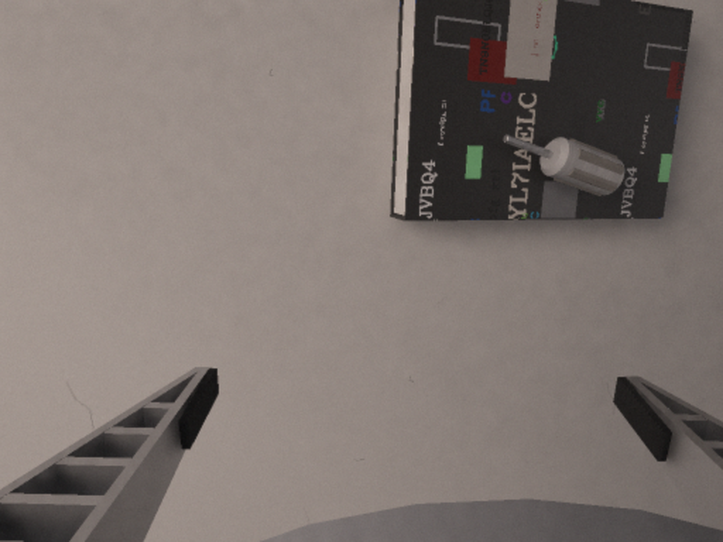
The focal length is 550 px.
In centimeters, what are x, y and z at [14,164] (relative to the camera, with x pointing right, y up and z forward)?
(-15.7, 4.8, 25.1)

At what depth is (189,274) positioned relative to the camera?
288 mm

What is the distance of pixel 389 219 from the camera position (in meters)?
0.320

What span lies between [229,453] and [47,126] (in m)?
0.193

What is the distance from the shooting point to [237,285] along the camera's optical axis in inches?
11.71

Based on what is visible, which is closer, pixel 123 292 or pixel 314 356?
pixel 123 292

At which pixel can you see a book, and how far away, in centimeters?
(534, 98), 31.2 centimeters

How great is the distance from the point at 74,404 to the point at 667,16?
0.398 m

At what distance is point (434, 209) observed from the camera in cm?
30.5

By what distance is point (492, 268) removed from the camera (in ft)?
1.151

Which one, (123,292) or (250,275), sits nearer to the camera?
(123,292)

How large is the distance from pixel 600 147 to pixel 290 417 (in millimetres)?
245

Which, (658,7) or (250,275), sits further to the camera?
(658,7)

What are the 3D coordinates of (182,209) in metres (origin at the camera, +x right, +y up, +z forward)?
(-0.090, 0.031, 0.280)

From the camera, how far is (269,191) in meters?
0.293

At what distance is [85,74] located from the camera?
253 millimetres

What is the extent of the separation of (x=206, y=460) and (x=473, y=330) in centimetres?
17.8

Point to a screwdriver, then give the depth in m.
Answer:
(576, 164), 0.303 m

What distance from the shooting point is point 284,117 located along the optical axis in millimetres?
288
